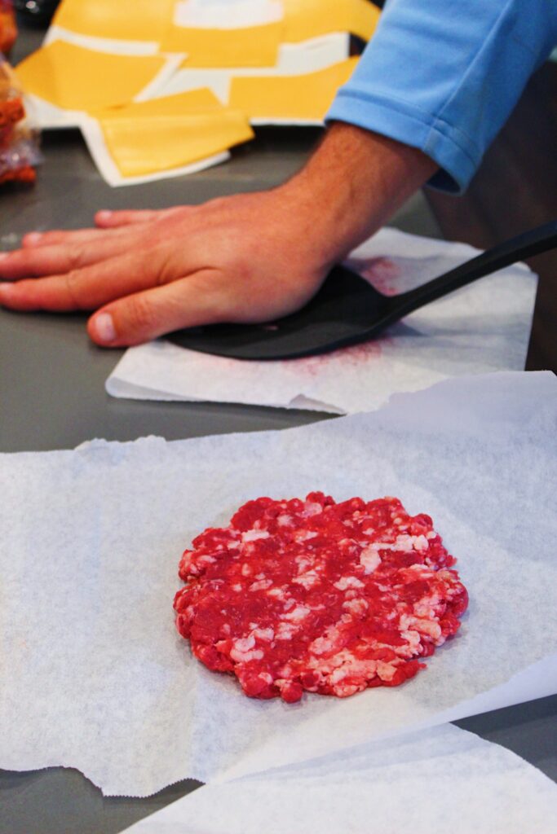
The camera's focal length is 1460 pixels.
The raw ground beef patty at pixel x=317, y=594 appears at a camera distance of 64 cm.
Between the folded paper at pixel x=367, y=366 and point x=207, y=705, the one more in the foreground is point x=207, y=705.
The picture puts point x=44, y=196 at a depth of 94 cm.
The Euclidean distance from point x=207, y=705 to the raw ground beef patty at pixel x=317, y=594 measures 7 cm.
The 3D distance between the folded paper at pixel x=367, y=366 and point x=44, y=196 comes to 28 cm.
